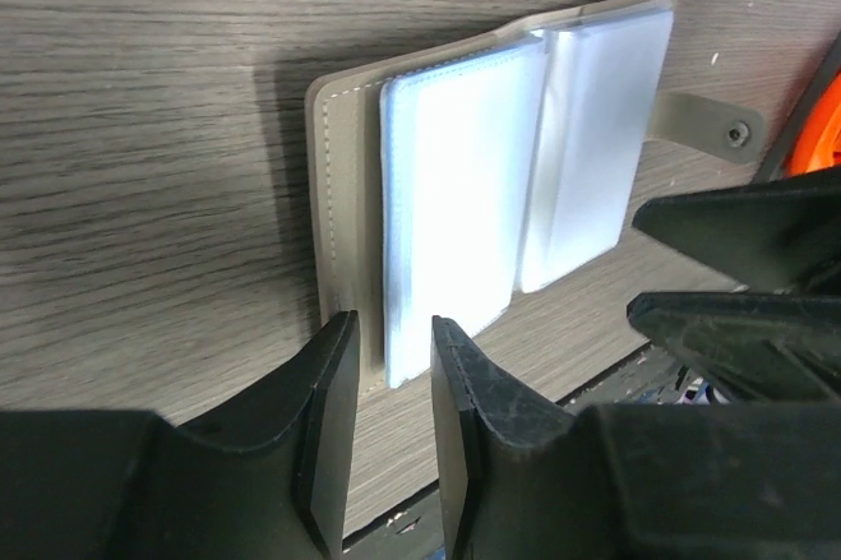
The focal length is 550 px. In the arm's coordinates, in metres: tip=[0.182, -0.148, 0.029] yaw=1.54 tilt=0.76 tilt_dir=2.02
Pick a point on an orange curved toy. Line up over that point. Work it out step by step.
Orange curved toy: at (832, 125)
Spot straight below the gripper: (376, 312)
Error right in the picture ≈ 0.349 m
Error up in the picture ≈ -0.015 m (measured in the arm's xy plane; from this camera angle, the point appears above the landing spot)
Picture right, in the arm's axes = (cos(yaw), sin(yaw)) = (cos(1.54), sin(1.54)) = (0.031, 1.000)
Picture up, in the arm's axes = (-sin(yaw), cos(yaw)) = (-1.000, 0.031)
Move = error right × picture right + error up × picture up = 0.349 × (0.031, 1.000) + (-0.015) × (-1.000, 0.031) = (0.026, 0.349) m
Target = tip + move = (0.182, -0.148) + (0.026, 0.349) = (0.208, 0.201) m
Length of the move = √(0.026² + 0.349²) = 0.350 m
Already lined up (within 0.02 m)? 0.350 ≥ 0.02, so no
